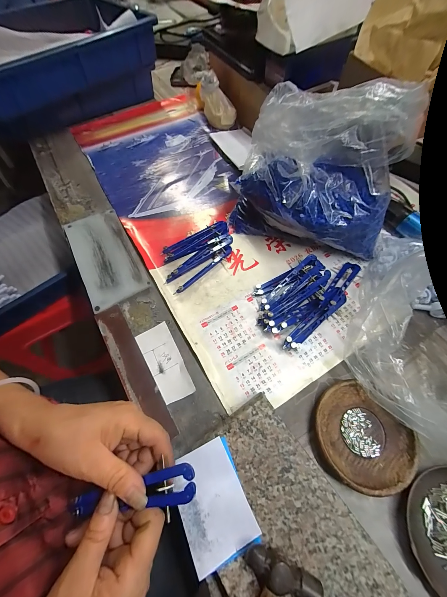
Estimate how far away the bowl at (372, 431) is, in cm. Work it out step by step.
Opposite edges: (317, 403), (409, 484)
True size ≈ 14.4 cm
Apparent size = √((409 − 317)² + (484 − 403)²) = 123 px
Focal length ≈ 230 px
Depth = focal length × true size / apparent size = 230 × 14.4 / 123 = 26.9 cm
